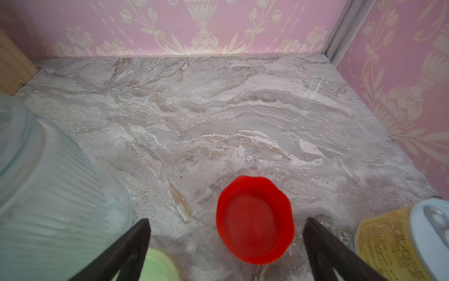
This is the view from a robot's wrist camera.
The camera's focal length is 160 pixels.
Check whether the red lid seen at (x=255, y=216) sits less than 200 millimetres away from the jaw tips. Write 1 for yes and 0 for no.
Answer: 1
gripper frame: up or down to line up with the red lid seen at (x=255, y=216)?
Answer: down
